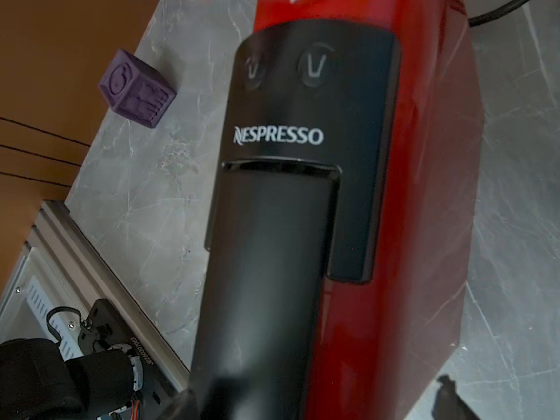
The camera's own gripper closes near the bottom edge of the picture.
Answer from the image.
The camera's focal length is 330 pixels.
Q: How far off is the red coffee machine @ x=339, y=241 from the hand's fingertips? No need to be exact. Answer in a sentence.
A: Measured from the fingertips, the red coffee machine is 46 millimeters away.
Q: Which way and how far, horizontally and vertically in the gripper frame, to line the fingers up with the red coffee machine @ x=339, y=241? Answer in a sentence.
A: To line the gripper up with the red coffee machine @ x=339, y=241 in its own frame, it should move 6 millimeters to the right and 41 millimeters up.
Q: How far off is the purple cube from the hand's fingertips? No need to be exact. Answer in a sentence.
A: Measured from the fingertips, the purple cube is 415 millimeters away.
